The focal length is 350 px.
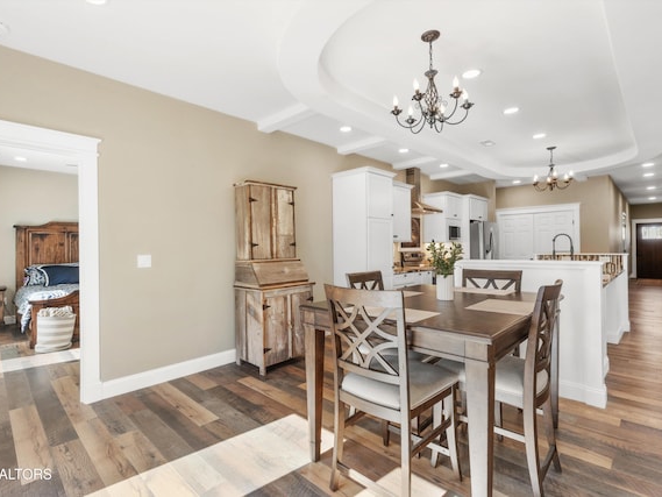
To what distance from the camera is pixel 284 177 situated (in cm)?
443

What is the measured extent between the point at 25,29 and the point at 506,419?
431cm

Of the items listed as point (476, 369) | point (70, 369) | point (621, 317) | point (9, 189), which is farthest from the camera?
point (9, 189)

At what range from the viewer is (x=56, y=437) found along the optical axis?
2.32 meters

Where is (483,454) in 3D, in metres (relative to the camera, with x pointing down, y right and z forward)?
(0.88, 0.65, 1.53)

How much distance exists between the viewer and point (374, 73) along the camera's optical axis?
308cm

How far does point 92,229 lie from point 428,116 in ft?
9.47

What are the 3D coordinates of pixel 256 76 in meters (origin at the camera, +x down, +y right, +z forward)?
(-1.49, -0.65, 3.03)

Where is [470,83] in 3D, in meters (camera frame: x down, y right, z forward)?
(-1.53, 1.29, 3.32)

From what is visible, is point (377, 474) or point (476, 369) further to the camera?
point (377, 474)

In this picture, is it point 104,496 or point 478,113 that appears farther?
point 478,113

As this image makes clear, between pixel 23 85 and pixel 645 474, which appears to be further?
pixel 23 85

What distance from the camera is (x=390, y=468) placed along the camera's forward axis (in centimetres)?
201

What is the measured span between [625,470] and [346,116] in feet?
10.9

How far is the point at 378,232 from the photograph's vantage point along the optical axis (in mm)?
4933

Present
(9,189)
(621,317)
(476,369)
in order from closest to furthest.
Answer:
(476,369) < (621,317) < (9,189)

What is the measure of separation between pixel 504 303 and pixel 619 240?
29.1 ft

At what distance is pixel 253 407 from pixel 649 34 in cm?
372

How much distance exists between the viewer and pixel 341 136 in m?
4.66

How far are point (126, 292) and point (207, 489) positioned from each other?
6.34ft

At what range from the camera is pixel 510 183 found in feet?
26.6

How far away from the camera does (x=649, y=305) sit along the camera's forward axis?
23.2 ft

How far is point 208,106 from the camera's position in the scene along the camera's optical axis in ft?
11.9
